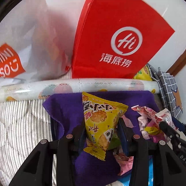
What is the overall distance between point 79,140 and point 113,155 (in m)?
0.127

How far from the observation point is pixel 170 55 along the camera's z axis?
35.8 centimetres

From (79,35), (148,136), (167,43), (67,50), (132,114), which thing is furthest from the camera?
(167,43)

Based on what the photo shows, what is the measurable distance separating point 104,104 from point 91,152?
6.5 centimetres

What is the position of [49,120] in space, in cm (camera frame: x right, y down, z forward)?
(-10.3, 6.1, 18.2)

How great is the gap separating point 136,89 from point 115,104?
0.623 feet

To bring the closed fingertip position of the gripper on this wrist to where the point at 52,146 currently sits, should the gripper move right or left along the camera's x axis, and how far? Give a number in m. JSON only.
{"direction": "left", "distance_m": 0.054}

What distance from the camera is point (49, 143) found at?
2.72 inches

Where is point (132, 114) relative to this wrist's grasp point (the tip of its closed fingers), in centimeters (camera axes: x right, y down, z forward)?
(10.3, 2.2, 11.5)

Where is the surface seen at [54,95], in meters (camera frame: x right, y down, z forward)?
(-0.083, 0.005, 0.177)

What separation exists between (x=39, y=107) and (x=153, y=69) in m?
0.502

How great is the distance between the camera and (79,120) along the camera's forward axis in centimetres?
19.5

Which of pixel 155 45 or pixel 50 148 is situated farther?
pixel 155 45

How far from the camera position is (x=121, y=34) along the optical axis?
0.159 meters

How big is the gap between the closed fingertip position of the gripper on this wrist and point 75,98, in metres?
0.096

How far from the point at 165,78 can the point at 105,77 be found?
0.380 m

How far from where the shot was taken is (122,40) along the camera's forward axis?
173 millimetres

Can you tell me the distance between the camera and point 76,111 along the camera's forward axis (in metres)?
0.205

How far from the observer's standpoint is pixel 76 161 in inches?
5.49

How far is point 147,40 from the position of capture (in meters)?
0.167

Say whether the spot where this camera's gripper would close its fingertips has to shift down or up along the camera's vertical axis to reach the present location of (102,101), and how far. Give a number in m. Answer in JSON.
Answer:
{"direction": "up", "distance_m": 0.030}

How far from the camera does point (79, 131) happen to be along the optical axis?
8.4 centimetres

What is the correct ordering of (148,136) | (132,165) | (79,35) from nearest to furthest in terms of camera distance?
(132,165)
(79,35)
(148,136)

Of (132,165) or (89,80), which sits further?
(89,80)

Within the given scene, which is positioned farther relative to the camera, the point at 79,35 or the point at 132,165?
the point at 79,35

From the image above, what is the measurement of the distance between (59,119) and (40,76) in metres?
0.107

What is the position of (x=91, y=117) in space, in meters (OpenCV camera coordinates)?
(-0.002, 0.028, 0.101)
